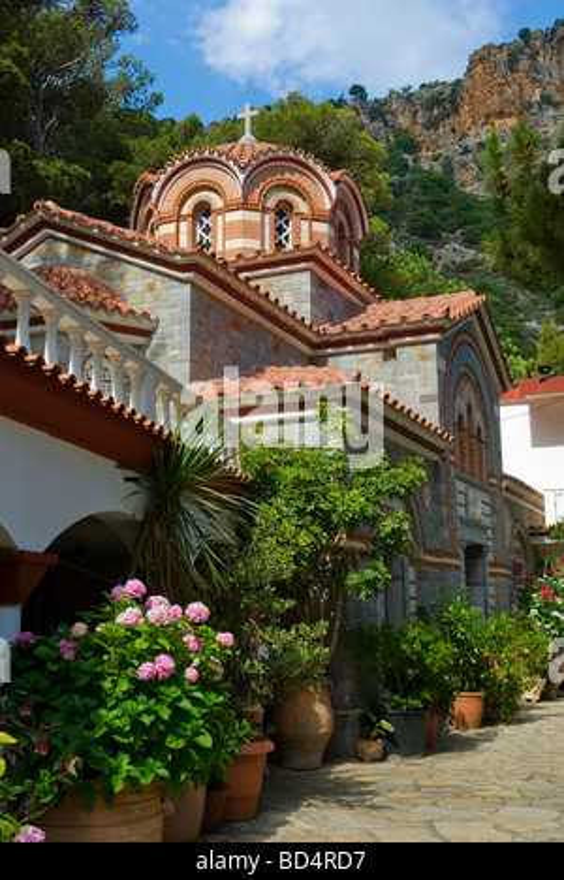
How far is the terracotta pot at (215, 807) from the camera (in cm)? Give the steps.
Edge pixels: (215, 787), (210, 832)
Actual span ≈ 33.7 cm
Span in pixels = √((215 − 210)² + (832 − 787)²) = 45 px
Focal length ≈ 920 px
Distance from the camera = focal length × actual span ÷ span in pixels = 920 × 33.7 ÷ 45 = 689.0 cm
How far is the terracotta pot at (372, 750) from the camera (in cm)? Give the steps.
Edge pixels: (355, 750), (385, 750)
Actual span ≈ 31.9 cm
Span in pixels = 385 − 355 = 30 px
Distance from the camera = focal length × actual span ÷ span in pixels = 920 × 31.9 ÷ 30 = 978.3 cm
